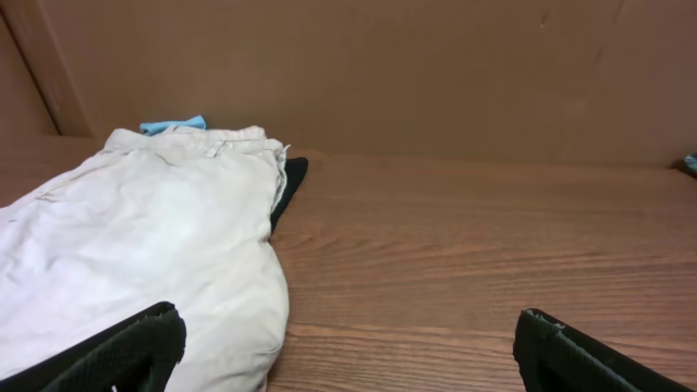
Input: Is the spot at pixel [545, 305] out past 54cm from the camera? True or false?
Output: False.
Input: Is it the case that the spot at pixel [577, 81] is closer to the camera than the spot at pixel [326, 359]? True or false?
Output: False.
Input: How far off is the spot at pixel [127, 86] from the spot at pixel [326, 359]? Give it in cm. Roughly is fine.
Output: 54cm.
